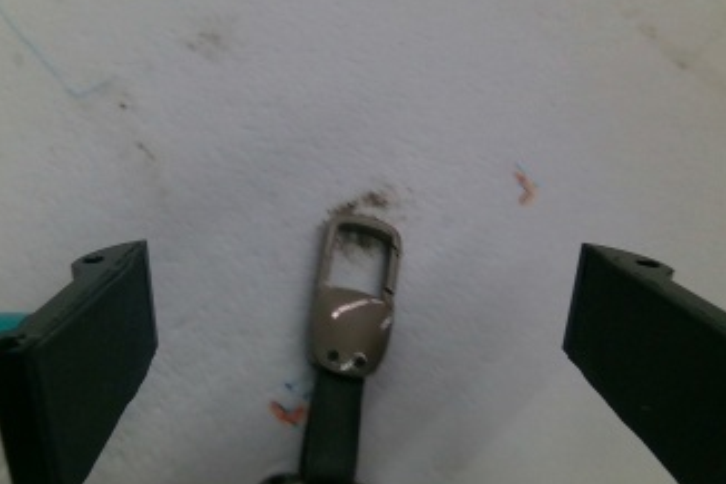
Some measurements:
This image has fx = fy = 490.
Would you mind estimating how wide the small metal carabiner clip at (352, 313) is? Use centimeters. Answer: ~2.1 centimeters.
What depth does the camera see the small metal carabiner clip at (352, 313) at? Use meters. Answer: ~0.123 meters.
